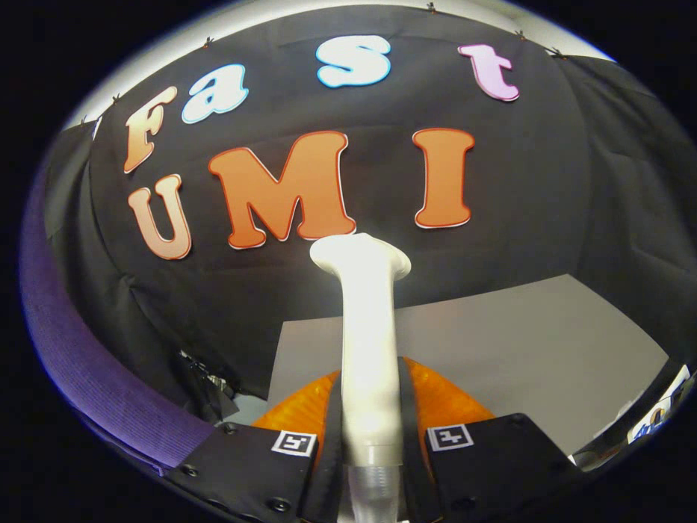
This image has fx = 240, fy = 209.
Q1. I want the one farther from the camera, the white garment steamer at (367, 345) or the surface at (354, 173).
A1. The surface at (354, 173), I'd say.

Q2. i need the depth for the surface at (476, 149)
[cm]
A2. Its depth is about 52.9 cm.

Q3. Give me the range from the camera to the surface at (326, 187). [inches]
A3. Around 23.9 in.

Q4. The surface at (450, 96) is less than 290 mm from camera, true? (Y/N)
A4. N

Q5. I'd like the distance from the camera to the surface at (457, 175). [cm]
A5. 57.0 cm.

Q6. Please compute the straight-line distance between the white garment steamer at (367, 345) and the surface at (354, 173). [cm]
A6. My estimate is 56.0 cm.

